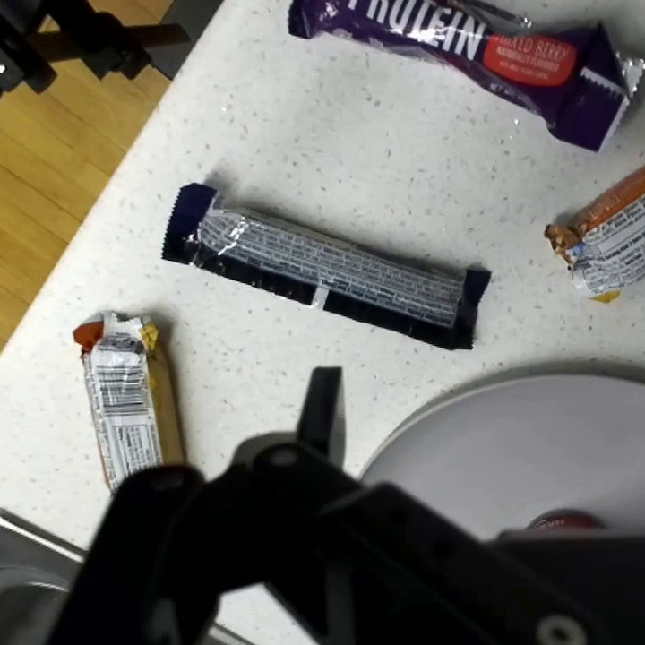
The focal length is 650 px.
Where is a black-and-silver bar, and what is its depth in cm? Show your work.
Location: (329, 272)
Opposite edges: (169, 220), (476, 312)
Size in the image = sqrt((476 - 169)**2 + (312 - 220)**2) = 320 px
True size ~ 16.0 cm
Distance = focal length * true size / size in the image = 650 * 16.0 / 320 = 32.5 cm
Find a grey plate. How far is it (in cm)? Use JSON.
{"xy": [535, 448], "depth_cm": 38.0}
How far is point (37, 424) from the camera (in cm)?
39.6
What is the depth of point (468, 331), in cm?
34.5
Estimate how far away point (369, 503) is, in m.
0.093
